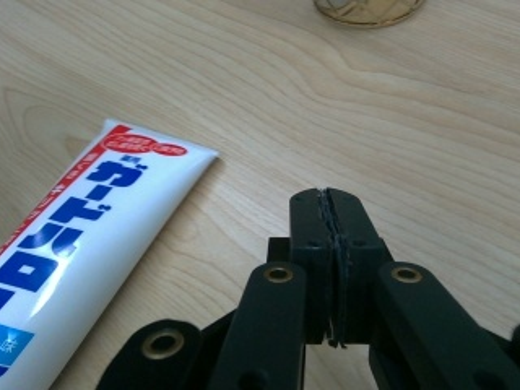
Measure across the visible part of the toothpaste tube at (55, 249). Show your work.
True span ≈ 4.1 cm
Endpoints: (22, 225), (114, 292)
Span in pixels = √((114 − 22)² + (292 − 225)²) = 114 px
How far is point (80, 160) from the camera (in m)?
0.153
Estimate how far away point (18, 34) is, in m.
0.244
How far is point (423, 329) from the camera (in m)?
0.055
